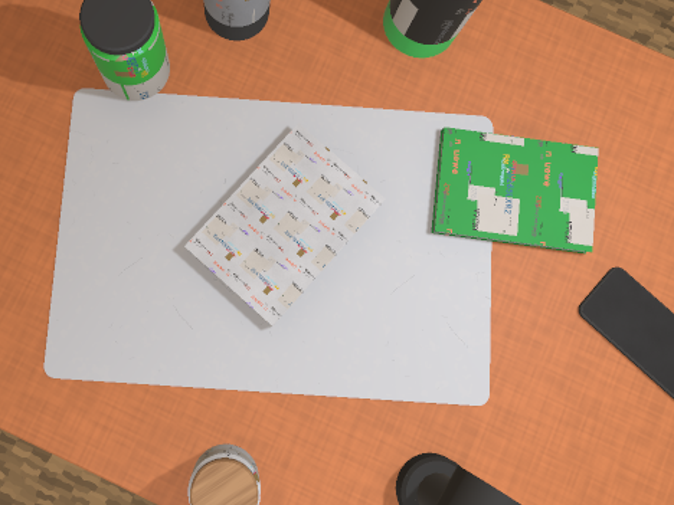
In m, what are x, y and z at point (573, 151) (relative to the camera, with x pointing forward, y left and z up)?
(0.881, -0.264, 0.114)

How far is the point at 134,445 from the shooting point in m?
0.797

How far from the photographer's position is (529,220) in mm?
864

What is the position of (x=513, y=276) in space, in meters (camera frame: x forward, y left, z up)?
(0.873, -0.194, -0.026)

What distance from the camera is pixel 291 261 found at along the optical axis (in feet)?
2.692

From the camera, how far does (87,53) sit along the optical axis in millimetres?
840

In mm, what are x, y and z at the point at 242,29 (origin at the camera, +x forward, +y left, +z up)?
(834, 106, 251)

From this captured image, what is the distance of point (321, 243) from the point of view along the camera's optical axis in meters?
0.827

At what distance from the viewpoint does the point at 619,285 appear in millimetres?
879

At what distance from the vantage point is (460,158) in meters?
0.863

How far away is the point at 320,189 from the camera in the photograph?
834 mm

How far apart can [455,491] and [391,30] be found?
0.533m

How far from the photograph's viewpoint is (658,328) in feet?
2.883
